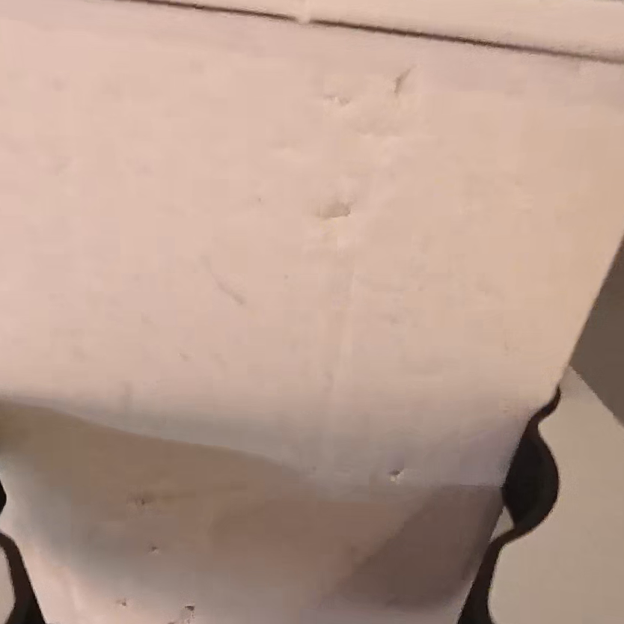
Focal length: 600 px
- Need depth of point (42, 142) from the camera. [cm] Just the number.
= 8.7
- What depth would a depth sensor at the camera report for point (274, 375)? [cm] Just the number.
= 10.3
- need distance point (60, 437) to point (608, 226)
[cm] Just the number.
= 9.7
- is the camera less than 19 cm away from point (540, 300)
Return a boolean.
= True
